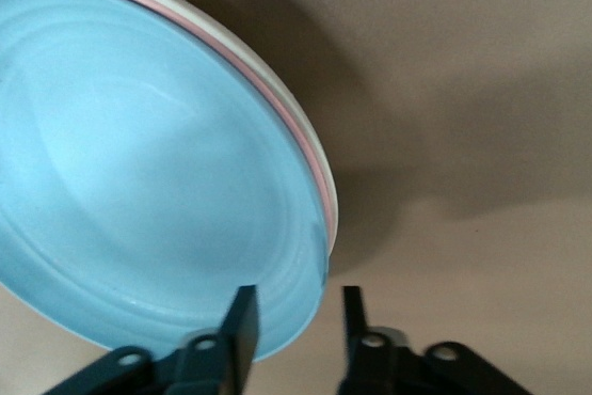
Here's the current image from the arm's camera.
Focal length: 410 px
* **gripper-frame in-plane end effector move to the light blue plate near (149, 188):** 0.077 m to the left and 0.038 m up
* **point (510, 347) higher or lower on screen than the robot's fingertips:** lower
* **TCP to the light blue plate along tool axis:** 0.046 m
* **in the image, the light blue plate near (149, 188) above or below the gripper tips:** above
